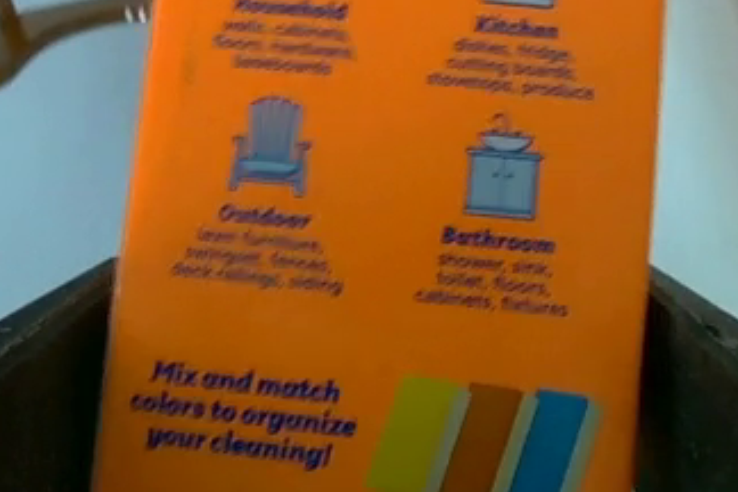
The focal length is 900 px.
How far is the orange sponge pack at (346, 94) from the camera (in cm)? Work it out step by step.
Actual span ≈ 6.5 cm
Endpoints: (146, 79), (657, 119)
Span in the image = √((657 - 146)² + (119 - 79)²) = 513 px
Distance = focal length · actual span / span in the image = 900 · 6.5 / 513 = 11.4 cm
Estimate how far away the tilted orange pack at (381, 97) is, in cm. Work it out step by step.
Actual span ≈ 6.5 cm
Endpoints: (146, 79), (657, 119)
Span in the image = √((657 - 146)² + (119 - 79)²) = 513 px
Distance = focal length · actual span / span in the image = 900 · 6.5 / 513 = 11.4 cm
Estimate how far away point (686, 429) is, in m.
0.108
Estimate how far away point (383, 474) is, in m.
0.109
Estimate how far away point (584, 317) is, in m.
0.110
